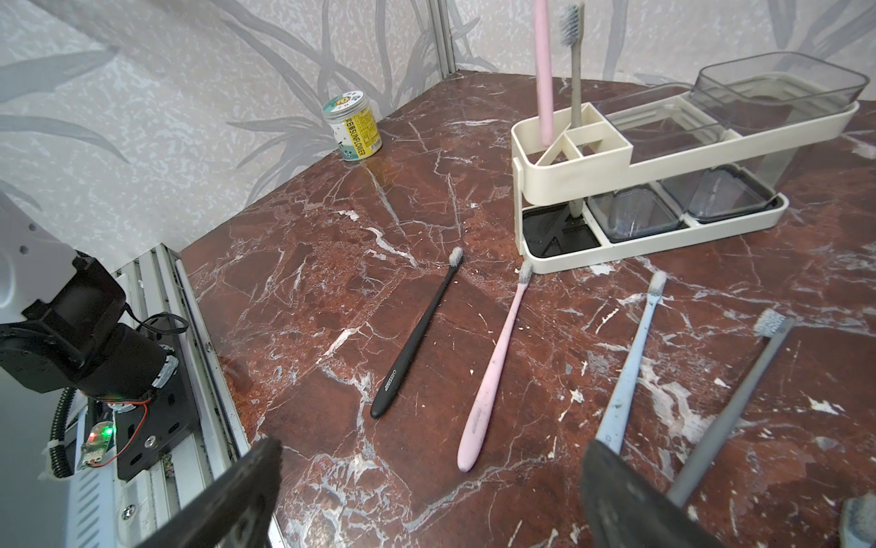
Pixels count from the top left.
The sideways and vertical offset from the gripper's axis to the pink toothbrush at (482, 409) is 4.1 centimeters to the right and 10.4 centimeters down.
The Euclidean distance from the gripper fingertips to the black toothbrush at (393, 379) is 18.3 centimeters.
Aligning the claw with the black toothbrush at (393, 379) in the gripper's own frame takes 3.1 centimeters to the left and 11.0 centimeters down.
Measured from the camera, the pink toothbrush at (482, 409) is 23.7 centimeters away.
